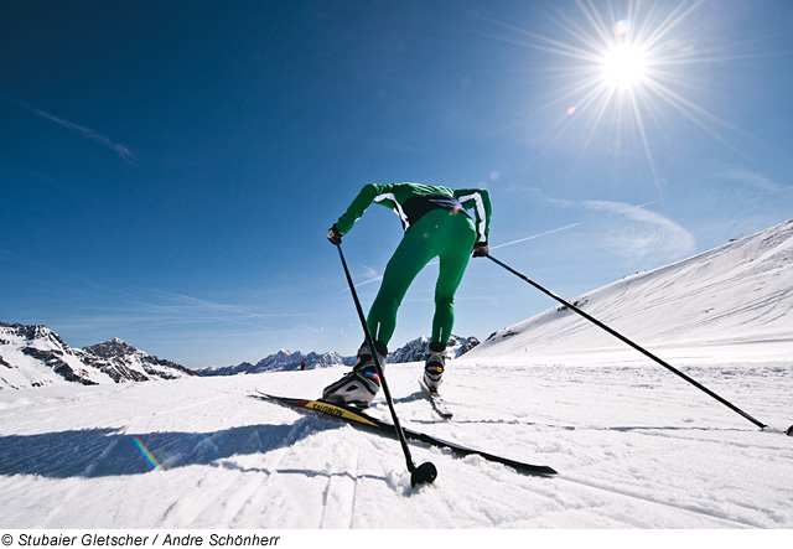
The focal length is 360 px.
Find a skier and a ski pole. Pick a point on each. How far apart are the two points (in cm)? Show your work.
Skier: pixel (414, 250), depth ≈ 170.2 cm
Ski pole: pixel (631, 345), depth ≈ 174.1 cm
Offset in the image plane ≈ 114.0 cm
Depth offset = 174.1 − 170.2 = 3.9 cm
Distance = √(offset in the image plane² + depth offset²) = √(114.0² + 3.9²) = 114.1 cm
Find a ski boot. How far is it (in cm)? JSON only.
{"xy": [358, 379], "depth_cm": 152.5}
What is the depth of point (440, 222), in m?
1.781
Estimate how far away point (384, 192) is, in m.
1.937
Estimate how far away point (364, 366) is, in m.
1.545
